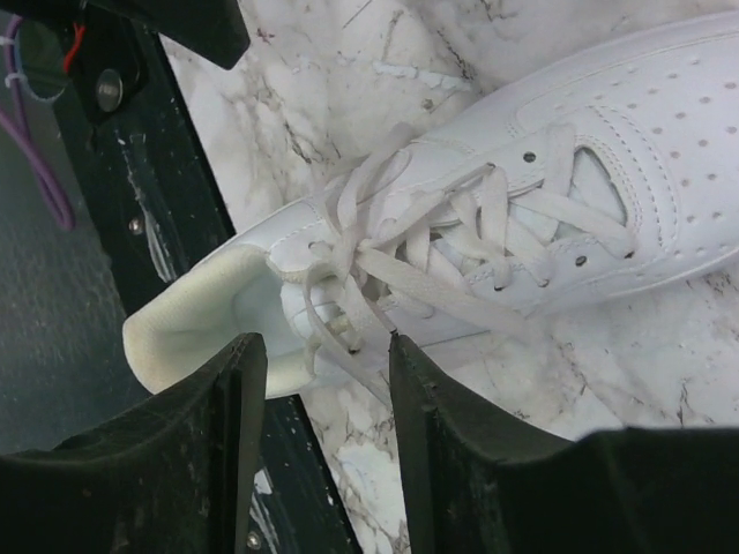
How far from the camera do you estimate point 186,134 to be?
1.112ft

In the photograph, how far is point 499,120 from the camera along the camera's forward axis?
0.187m

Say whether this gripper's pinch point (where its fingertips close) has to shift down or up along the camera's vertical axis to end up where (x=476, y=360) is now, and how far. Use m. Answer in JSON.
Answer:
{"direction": "down", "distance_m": 0.023}

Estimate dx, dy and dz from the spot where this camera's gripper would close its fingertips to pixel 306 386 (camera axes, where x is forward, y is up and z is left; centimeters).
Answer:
(5.4, -2.5, 1.3)

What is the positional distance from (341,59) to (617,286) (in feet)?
0.618

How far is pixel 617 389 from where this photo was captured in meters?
0.229

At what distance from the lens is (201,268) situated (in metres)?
0.219

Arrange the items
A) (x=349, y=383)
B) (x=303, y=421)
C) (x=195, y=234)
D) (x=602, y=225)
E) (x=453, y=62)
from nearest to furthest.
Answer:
(x=602, y=225), (x=453, y=62), (x=349, y=383), (x=303, y=421), (x=195, y=234)

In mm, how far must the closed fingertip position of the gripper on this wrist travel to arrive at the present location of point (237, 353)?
34

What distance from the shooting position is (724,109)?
15.4 centimetres

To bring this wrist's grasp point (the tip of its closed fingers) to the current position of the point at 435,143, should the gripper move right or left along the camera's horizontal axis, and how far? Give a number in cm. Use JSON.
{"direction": "right", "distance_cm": 3.9}

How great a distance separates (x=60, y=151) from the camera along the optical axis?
40.1 cm

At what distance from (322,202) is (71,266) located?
32.7 cm

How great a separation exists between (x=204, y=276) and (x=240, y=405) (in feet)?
0.396

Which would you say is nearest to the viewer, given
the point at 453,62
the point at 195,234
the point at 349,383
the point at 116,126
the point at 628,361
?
the point at 628,361

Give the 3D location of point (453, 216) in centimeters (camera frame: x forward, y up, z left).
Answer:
(16.6, 2.0, -2.7)

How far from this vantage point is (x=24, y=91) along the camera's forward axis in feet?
1.366

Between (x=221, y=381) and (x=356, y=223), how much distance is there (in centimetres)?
8.2

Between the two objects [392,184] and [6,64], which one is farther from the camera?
[6,64]

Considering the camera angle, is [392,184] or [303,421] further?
[303,421]

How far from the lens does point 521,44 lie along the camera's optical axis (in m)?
0.232

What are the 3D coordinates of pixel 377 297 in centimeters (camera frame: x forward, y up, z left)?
(16.7, -0.7, -0.2)

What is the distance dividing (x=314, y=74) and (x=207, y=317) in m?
0.150

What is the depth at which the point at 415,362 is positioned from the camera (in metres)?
0.115

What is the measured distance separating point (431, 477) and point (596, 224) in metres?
0.110

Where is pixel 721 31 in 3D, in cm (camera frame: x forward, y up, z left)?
(16.1, 7.7, -10.9)

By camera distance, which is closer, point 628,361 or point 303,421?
point 628,361
